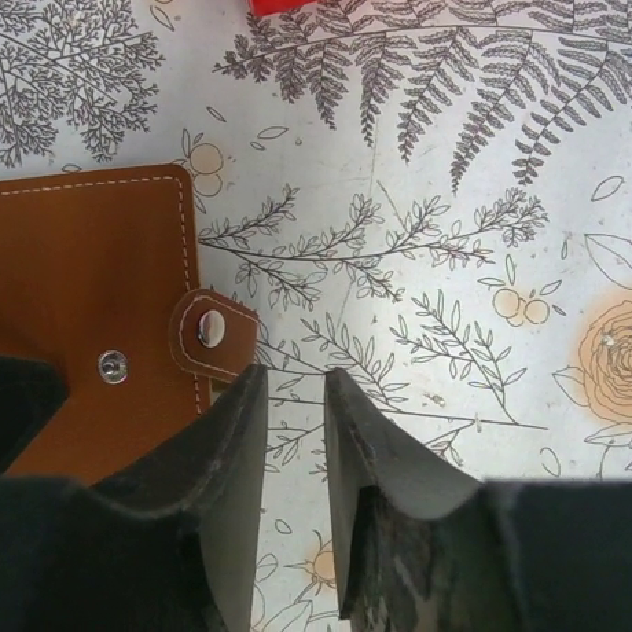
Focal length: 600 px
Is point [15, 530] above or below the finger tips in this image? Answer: below
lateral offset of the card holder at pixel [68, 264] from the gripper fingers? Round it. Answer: left: 6 centimeters
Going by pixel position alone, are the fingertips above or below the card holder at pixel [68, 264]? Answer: below
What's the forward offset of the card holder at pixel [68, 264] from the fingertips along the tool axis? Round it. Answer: 3 centimeters
